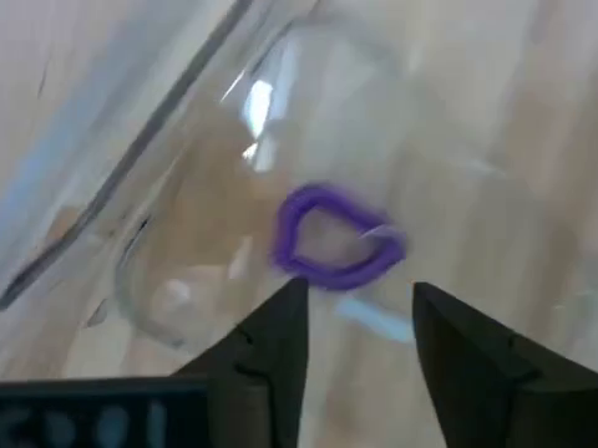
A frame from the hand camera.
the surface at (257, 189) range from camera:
6 inches.
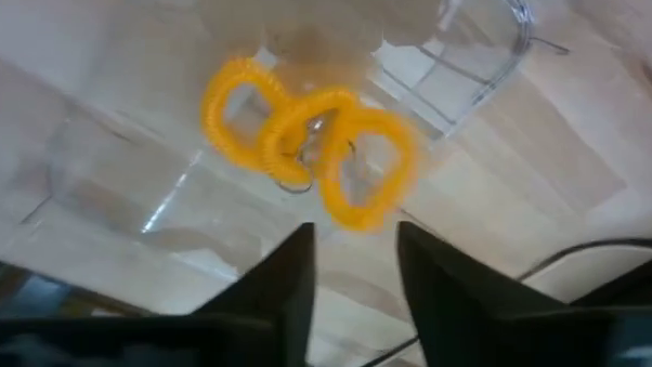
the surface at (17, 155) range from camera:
7 inches.
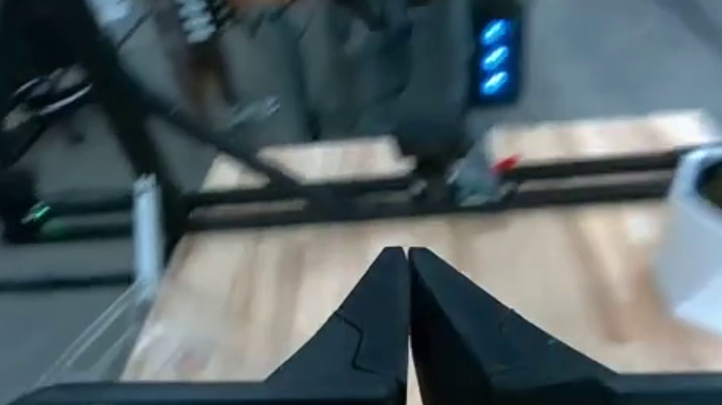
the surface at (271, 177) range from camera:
26 inches.
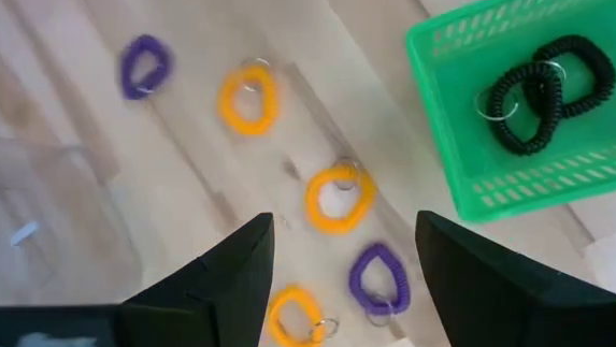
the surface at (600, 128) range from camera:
8 inches.
